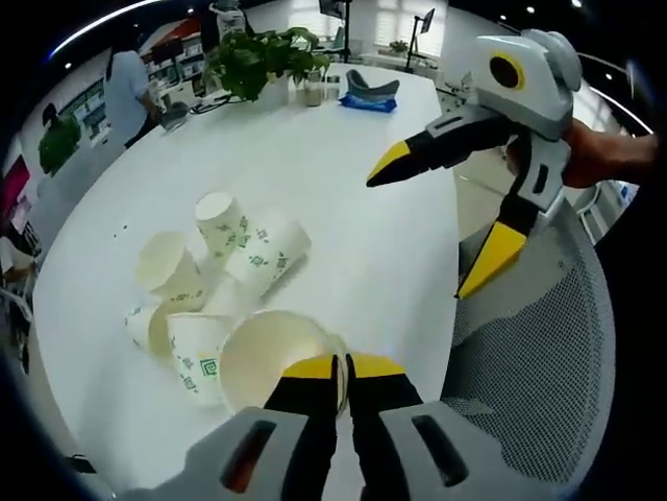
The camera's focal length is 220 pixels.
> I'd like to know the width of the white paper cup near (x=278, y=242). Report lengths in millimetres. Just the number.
56
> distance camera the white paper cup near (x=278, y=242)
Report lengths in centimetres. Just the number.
22.7
